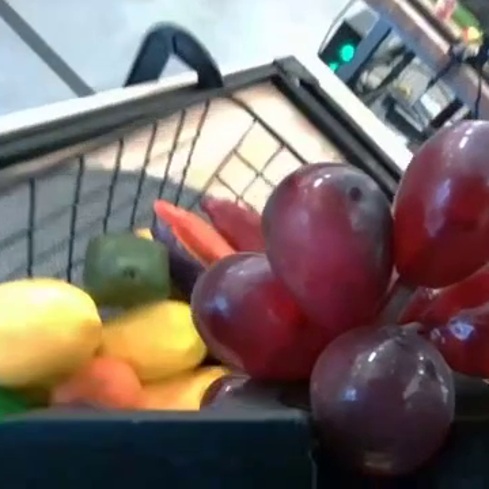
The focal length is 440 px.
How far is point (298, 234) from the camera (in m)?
0.07
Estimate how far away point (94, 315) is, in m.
0.20
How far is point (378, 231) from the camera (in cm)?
7.6
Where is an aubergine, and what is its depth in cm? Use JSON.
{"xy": [186, 266], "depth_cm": 28.3}
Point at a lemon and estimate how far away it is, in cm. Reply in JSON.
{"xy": [23, 326], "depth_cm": 19.0}
